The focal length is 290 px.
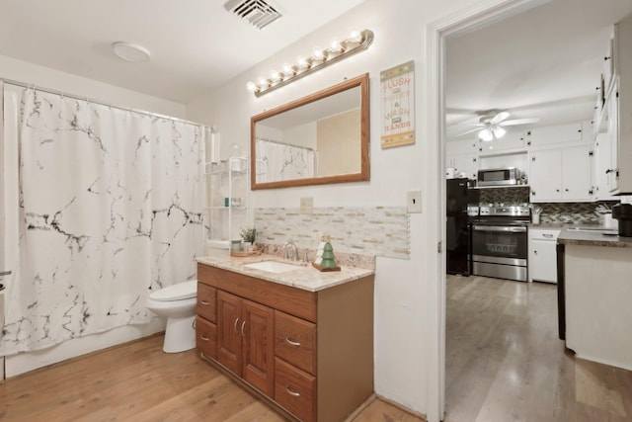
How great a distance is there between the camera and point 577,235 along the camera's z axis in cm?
248

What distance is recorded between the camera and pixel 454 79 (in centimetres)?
286

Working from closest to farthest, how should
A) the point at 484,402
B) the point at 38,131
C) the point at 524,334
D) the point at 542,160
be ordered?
the point at 484,402
the point at 38,131
the point at 524,334
the point at 542,160

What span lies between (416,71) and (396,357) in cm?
162

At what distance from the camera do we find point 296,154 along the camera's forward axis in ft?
7.41

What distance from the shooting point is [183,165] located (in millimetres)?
2859

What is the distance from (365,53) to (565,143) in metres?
4.24

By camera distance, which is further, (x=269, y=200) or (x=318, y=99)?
(x=269, y=200)

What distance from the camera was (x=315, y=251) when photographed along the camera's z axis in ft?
6.88

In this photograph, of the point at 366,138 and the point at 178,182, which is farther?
the point at 178,182

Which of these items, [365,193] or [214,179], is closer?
[365,193]

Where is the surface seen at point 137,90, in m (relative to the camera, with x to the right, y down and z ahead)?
(-1.91, -1.29, 3.10)

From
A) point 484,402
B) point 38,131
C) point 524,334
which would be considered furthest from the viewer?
point 524,334

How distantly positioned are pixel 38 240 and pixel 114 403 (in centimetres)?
128

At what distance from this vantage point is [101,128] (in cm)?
238

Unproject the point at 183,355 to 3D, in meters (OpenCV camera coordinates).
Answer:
(-1.06, 1.15, 2.30)

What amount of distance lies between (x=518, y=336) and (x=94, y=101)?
409cm

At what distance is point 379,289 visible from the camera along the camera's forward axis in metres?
1.74

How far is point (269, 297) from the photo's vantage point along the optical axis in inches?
64.2

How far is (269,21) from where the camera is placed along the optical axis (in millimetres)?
1967

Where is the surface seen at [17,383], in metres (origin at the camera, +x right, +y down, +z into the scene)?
(-2.00, 1.15, 1.94)

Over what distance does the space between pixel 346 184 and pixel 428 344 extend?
1.04m

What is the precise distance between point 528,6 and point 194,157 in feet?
9.09
